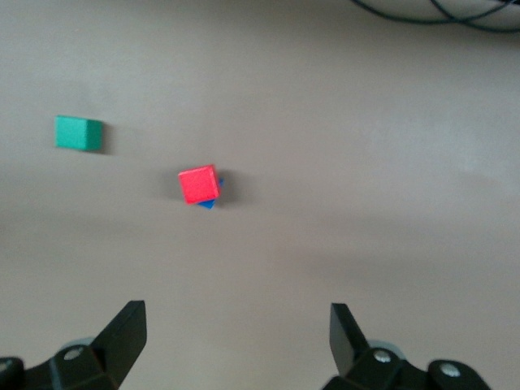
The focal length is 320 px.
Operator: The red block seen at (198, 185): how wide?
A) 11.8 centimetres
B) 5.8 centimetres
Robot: B
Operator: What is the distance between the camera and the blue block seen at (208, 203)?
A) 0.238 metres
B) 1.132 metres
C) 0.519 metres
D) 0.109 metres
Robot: C
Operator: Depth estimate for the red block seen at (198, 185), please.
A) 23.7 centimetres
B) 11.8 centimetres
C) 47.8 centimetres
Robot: C
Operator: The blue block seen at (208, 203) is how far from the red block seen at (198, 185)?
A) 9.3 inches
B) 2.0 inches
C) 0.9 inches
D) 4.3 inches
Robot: B
